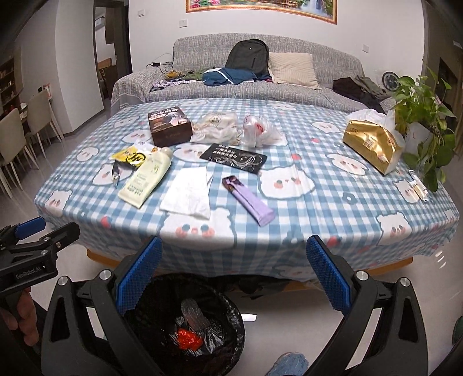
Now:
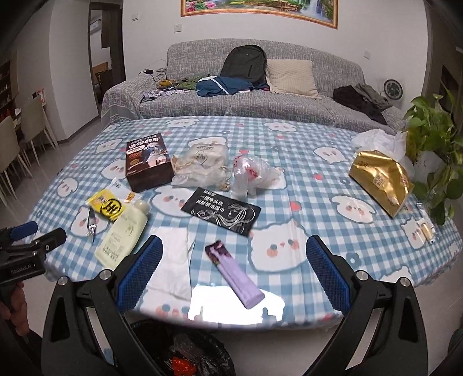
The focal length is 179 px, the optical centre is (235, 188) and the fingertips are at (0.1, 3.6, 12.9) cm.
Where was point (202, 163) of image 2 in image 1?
[216, 126]
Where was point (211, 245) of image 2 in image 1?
[227, 177]
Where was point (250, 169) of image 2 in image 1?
[258, 124]
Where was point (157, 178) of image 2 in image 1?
[178, 136]
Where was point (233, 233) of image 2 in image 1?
[245, 171]
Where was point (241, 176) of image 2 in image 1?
[250, 127]
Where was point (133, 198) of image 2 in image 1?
[157, 151]
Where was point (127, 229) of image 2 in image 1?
[153, 169]
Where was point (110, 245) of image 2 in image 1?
[135, 184]
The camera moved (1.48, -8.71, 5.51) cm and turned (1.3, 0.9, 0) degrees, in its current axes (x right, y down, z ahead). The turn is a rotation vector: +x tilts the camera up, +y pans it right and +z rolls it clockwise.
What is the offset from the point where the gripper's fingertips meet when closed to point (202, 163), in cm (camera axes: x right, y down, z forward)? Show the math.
Match in image 1: (216, 126)
Lens distortion: too large to triangulate
Depth by eye ~ 33.5 cm
Right of the camera ~ -6.4 cm
Down from the camera ~ -4.7 cm
Offset = (right, down, depth) - fingertips = (-6.4, -4.7, 33.5) - (0.1, 3.6, 12.9) = (-6.5, -8.3, 20.6) cm
Between the fingers? no
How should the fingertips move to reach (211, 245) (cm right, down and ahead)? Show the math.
Match in image 1: (227, 177)
Lens distortion: small
Corrected for the turn = (227, 177) rotated by (-1.3, -0.9, 0) degrees = (224, 181)
Parallax in y = 181 - 245 = -64 px
Pixels from centre = 181 - 188 = -7 px
Depth = (focal length * move down - pixels from centre * move ahead) / parallax = (179 * (-8.71) - (-7) * 5.51) / (-64) = (-1559.09 - (-38.57)) / (-64) = -1520.52 / (-64) = 23.8 cm
Right of the camera ~ -3.4 cm
Down from the camera ~ 7.9 cm
Offset = (right, down, depth) - fingertips = (-3.4, 7.9, 23.8) - (0.1, 3.6, 12.9) = (-3.5, 4.3, 10.9) cm
Between the fingers? no
